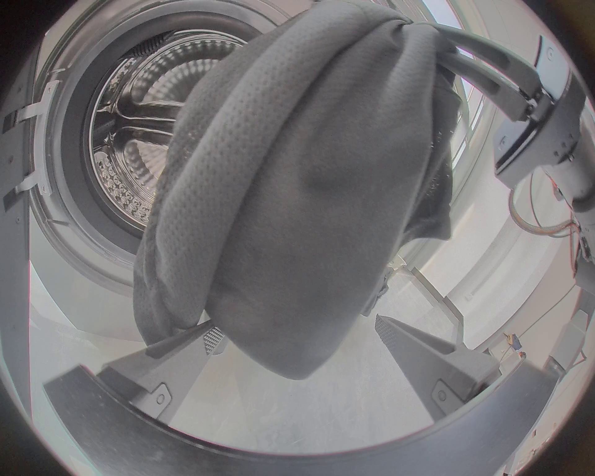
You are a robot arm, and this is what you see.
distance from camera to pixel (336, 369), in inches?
about 18.9 inches
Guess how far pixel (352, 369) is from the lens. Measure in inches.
about 19.7 inches
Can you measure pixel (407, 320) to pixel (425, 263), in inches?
about 50.7 inches
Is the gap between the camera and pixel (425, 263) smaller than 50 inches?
nope
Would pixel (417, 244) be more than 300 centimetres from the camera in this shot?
nope
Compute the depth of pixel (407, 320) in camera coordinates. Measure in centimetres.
about 96.1 centimetres
